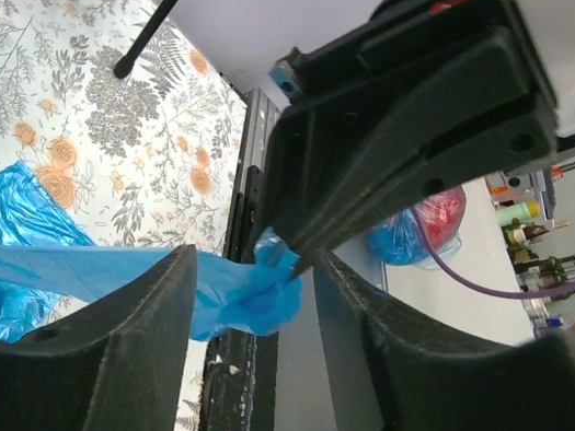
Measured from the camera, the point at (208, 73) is 69 centimetres away.
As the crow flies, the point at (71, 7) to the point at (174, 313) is 50 centimetres.
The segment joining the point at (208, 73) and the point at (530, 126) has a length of 61 centimetres.
